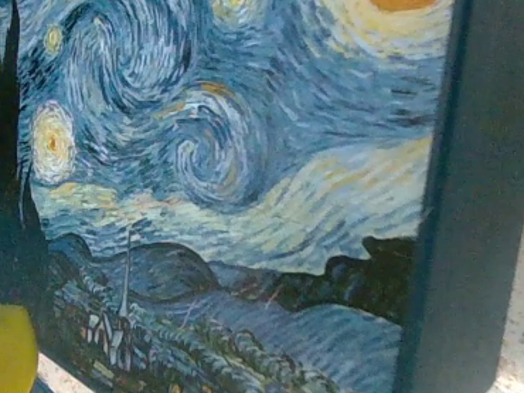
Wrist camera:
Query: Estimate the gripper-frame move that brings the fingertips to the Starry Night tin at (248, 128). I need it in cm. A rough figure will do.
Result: 1 centimetre to the left, then 2 centimetres up, then 3 centimetres forward
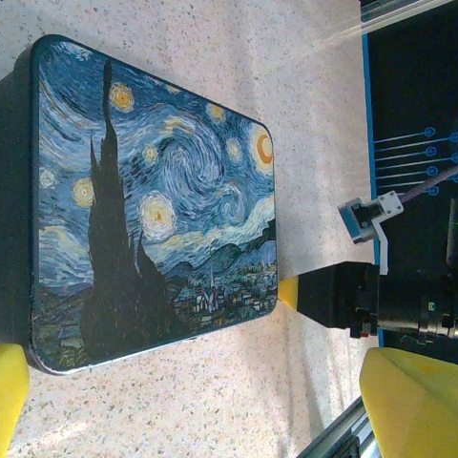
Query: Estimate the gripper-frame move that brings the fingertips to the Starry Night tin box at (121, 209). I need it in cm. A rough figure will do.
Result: 3 centimetres to the left, then 1 centimetre up, then 8 centimetres forward
